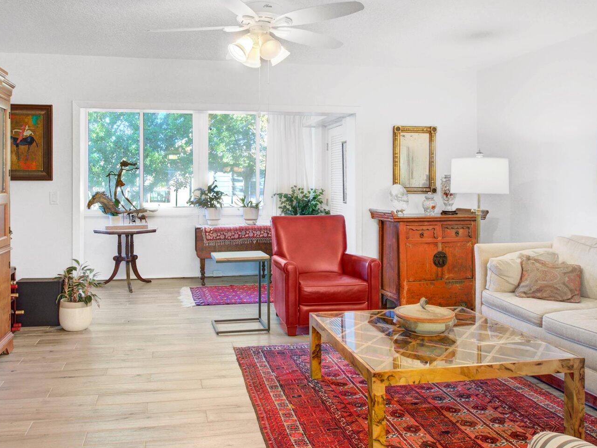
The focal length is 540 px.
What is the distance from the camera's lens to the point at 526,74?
5128mm

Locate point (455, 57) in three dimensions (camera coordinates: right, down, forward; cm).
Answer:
(151, -162, 525)

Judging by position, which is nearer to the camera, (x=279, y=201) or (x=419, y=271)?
(x=419, y=271)

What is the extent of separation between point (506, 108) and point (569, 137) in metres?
0.93

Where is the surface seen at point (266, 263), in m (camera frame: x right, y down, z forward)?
(-0.32, 0.37, 5.22)

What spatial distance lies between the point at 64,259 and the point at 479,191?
3.95 m

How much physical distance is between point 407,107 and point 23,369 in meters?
4.37

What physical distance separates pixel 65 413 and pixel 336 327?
149 centimetres

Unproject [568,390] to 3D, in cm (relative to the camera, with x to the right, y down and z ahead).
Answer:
(121, 74, 253)

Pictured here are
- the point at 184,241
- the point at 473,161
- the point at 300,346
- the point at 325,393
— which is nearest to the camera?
the point at 325,393

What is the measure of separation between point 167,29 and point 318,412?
7.76 ft

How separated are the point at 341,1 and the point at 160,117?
4.29 meters

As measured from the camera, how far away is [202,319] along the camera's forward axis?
478cm

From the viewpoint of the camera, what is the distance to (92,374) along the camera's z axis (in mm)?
3334

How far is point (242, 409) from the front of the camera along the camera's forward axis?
2866 mm

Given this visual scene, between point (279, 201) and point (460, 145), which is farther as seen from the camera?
point (279, 201)

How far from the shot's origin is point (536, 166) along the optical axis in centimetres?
507

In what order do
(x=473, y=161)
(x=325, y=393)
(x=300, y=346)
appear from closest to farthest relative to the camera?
(x=325, y=393)
(x=300, y=346)
(x=473, y=161)

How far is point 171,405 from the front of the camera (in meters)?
2.90

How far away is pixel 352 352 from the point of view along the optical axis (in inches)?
99.4

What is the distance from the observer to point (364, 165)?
5722 mm

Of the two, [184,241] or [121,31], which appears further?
[184,241]

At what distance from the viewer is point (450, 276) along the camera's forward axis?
5.21 metres
